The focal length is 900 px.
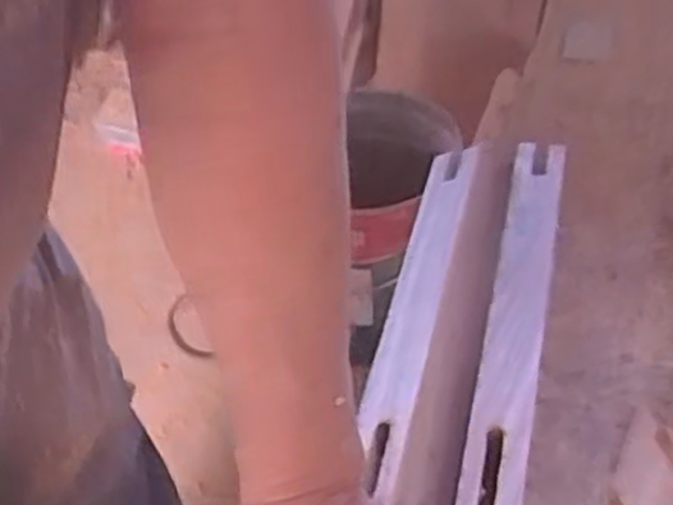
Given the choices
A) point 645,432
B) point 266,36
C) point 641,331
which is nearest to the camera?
point 266,36

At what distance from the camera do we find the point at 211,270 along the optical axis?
0.40 metres

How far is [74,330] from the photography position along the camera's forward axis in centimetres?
57.9

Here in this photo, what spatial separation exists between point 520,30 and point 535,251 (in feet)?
4.45

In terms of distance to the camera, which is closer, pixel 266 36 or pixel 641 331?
pixel 266 36

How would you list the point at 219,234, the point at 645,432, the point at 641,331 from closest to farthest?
1. the point at 219,234
2. the point at 645,432
3. the point at 641,331

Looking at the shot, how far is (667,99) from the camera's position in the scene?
895mm

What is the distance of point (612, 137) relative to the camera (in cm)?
89.0

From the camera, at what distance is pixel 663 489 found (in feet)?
1.91

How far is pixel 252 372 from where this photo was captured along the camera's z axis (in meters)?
0.41

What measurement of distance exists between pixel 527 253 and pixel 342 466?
293 mm

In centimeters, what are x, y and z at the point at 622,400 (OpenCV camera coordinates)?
(20.9, 10.9, 64.7)

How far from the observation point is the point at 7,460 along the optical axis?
1.684ft

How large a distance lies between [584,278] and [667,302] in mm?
69

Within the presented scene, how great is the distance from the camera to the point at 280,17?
34.2 cm

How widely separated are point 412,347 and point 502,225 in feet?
0.56

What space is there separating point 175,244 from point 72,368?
217 millimetres

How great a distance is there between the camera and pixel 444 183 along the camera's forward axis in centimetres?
70.6

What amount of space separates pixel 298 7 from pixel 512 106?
2.074 ft

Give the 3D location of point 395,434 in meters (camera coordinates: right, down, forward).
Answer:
(0.035, 0.106, 0.517)

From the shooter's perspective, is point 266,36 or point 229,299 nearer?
point 266,36

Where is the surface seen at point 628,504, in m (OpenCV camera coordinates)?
(0.194, 0.167, 0.579)
